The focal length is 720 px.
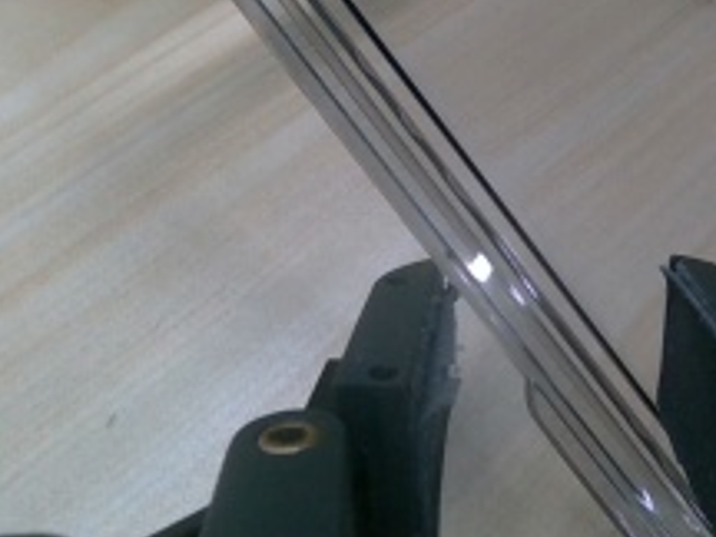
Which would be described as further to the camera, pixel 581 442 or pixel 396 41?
pixel 396 41

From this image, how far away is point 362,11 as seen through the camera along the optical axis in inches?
6.91

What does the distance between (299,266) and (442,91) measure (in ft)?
0.180

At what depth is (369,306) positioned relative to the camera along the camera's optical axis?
9.1cm

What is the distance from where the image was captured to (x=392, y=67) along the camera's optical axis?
0.556 feet

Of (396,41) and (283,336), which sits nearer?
(283,336)

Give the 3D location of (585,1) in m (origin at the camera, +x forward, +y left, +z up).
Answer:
(0.181, -0.059, 0.070)

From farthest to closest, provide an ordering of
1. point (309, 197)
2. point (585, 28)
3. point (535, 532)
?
point (585, 28) > point (309, 197) > point (535, 532)

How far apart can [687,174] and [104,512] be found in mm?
136

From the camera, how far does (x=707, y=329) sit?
0.260 ft

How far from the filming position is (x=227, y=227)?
14.9cm

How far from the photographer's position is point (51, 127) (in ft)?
0.518

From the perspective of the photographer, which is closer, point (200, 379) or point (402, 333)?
point (402, 333)

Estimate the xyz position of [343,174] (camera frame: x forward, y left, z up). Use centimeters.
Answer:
(15.5, 0.3, 2.0)

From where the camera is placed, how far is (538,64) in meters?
0.171

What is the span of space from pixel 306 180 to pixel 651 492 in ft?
0.298

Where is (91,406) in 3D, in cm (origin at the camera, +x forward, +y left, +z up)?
(13.3, 4.5, -2.4)

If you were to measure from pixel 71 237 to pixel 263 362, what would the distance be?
0.044 meters

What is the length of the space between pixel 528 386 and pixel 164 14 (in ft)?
0.382

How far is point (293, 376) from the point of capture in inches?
5.32

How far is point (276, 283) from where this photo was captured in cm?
14.4

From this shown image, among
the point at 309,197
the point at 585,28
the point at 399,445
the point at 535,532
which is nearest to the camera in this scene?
the point at 399,445

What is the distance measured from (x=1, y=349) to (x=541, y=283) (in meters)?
0.099
